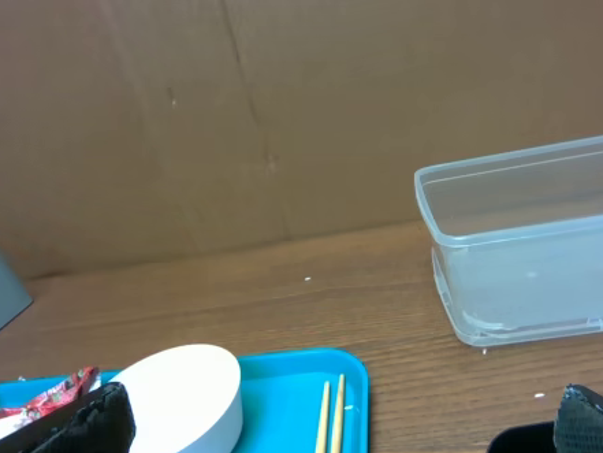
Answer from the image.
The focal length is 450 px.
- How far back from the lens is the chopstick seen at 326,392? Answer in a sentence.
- The camera's distance to the chopstick seen at 326,392 comes out to 35.5 centimeters.
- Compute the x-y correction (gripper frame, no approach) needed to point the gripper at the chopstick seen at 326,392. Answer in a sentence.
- In the gripper frame, pointing the fingers straight at the chopstick seen at 326,392 calls for a shift of 1.4 centimeters to the left and 18.3 centimeters down.
